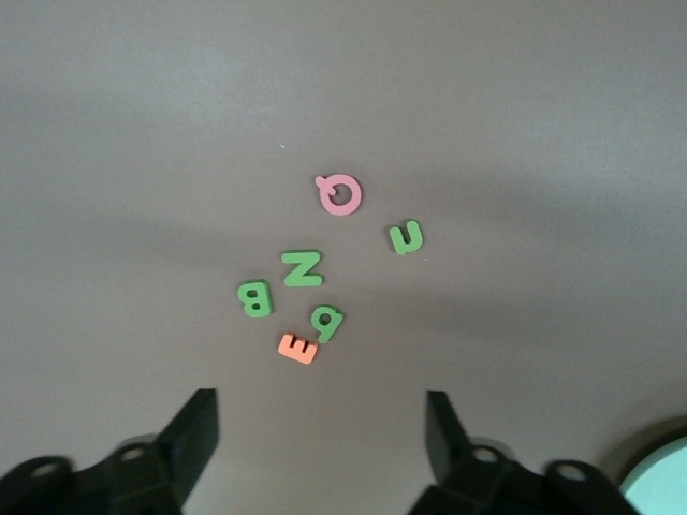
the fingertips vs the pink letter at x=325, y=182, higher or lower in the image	lower
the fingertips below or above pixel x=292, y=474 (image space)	above
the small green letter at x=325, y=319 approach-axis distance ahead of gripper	204 mm
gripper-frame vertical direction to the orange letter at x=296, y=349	down
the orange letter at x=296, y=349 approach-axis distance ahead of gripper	204 mm
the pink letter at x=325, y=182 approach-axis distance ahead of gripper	173 mm
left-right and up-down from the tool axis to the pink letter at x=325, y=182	7 mm left and 110 mm up
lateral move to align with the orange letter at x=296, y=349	35 mm left
